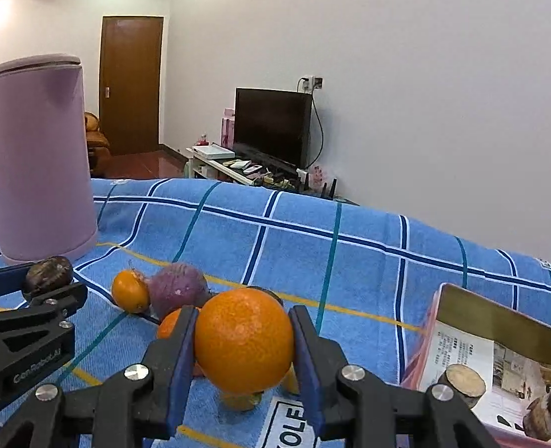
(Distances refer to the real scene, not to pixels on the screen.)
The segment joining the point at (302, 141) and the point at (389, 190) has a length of 0.57 meters.
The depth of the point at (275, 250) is 0.32 meters.
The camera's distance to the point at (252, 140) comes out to 2.09 meters.
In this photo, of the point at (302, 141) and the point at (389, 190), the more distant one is the point at (302, 141).
